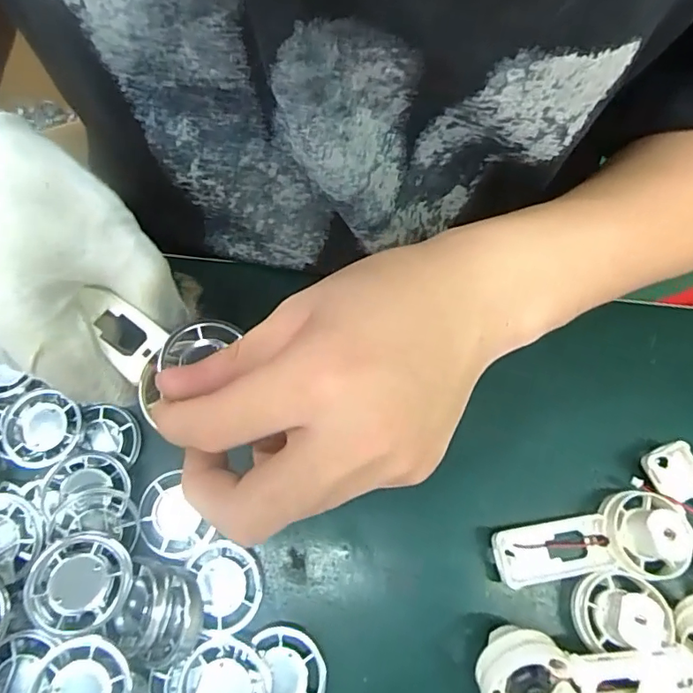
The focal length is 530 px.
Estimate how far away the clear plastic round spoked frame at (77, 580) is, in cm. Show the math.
Opposite edges: (24, 585), (131, 585)
Physical size ≈ 4.6 cm
Size in pixels = 131 - 24 = 107 px
Distance from the camera = focal length * physical size / size in pixels = 530 * 4.6 / 107 = 22.8 cm
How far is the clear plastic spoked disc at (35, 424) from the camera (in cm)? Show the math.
Opposite edges: (0, 427), (81, 427)
Physical size ≈ 4.1 cm
Size in pixels = 81 - 0 = 81 px
Distance from the camera = focal length * physical size / size in pixels = 530 * 4.1 / 81 = 26.8 cm
